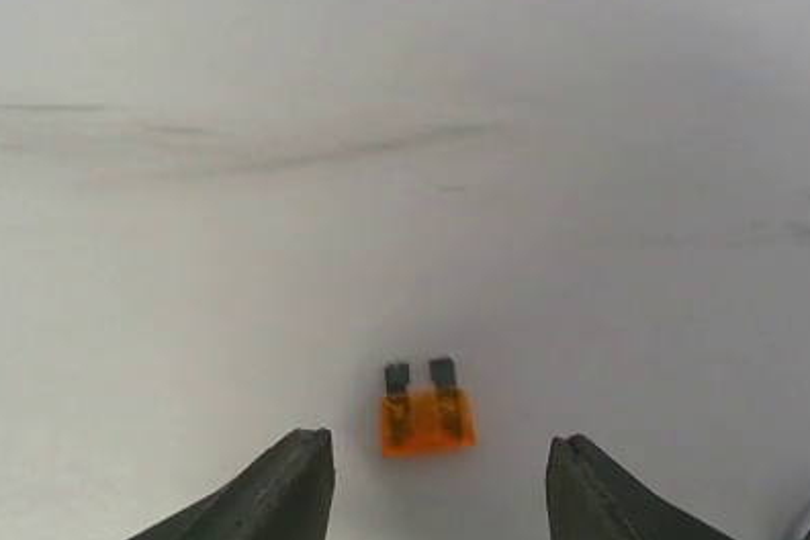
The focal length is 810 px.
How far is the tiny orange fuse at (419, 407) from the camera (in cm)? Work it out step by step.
Real span ≈ 1.8 cm
Endpoints: (381, 411), (468, 403)
Apparent span = sqrt((468 - 381)^2 + (411 - 403)^2) = 87 px
Depth = focal length * real span / apparent span = 810 * 1.8 / 87 = 16.8 cm
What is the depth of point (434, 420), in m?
0.16
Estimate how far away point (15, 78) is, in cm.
15.5
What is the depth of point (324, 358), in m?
0.16
